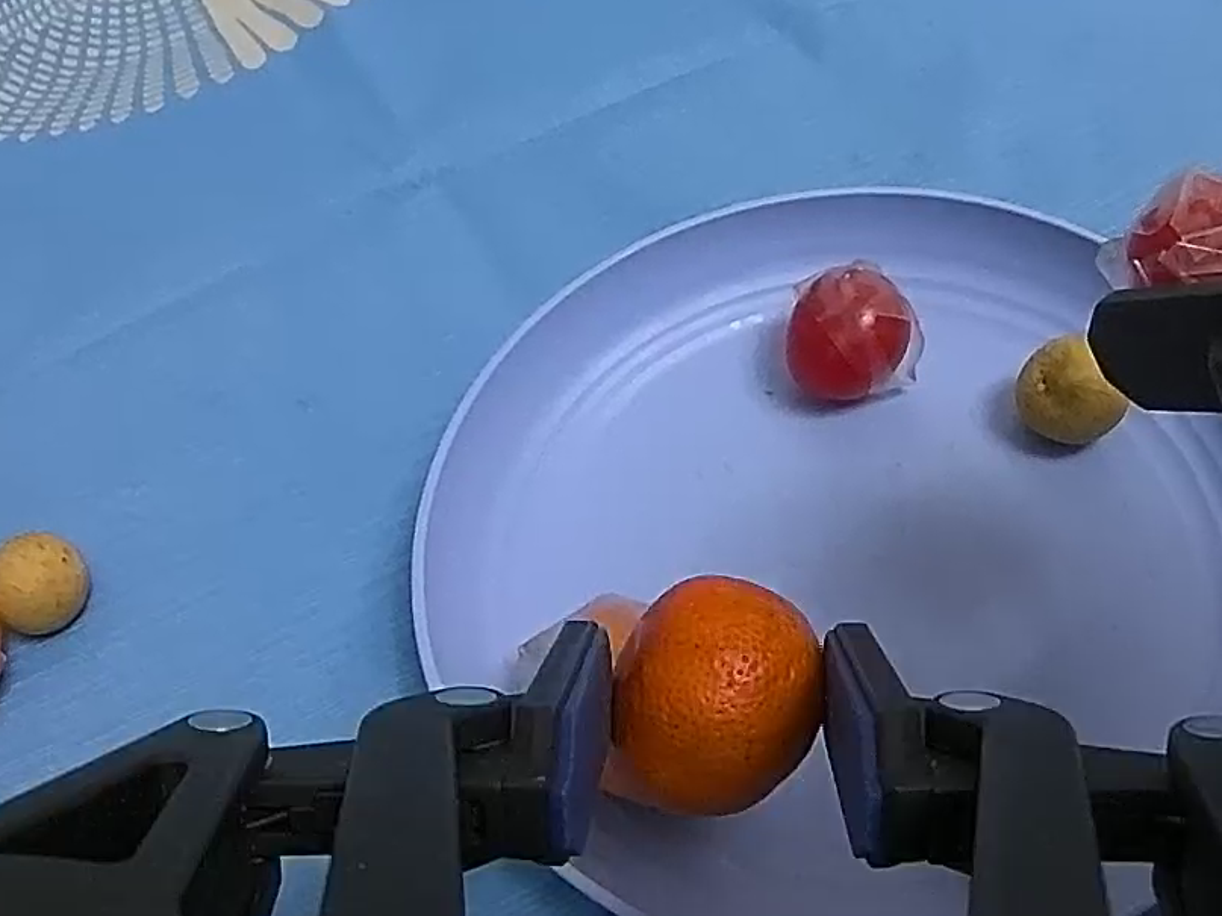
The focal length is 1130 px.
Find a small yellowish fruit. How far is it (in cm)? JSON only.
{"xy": [1068, 391], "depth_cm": 25.8}
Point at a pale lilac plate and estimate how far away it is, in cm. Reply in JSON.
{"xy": [1060, 577], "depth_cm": 24.8}
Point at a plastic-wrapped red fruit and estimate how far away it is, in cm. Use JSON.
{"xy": [1212, 244], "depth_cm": 15.7}
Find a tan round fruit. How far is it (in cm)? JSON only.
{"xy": [38, 580], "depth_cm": 24.2}
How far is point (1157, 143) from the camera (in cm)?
34.8
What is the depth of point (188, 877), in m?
0.068
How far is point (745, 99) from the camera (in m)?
0.370
